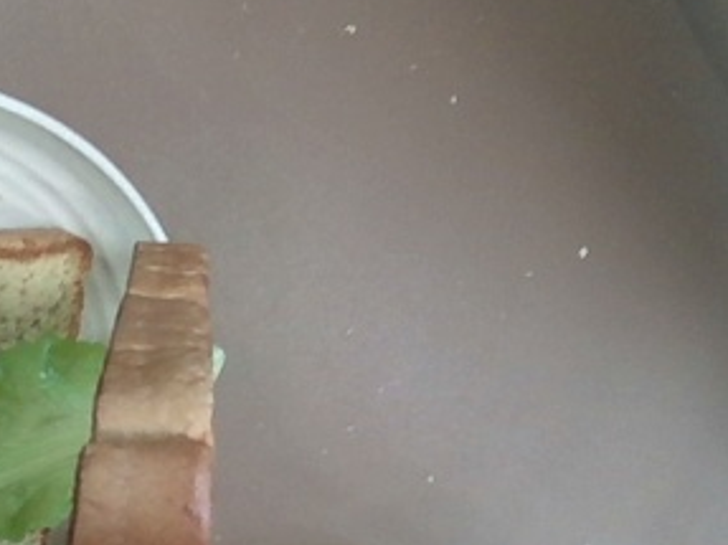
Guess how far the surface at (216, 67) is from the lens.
The camera is 31.1 centimetres from the surface at (216, 67).

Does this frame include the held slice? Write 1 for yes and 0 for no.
1

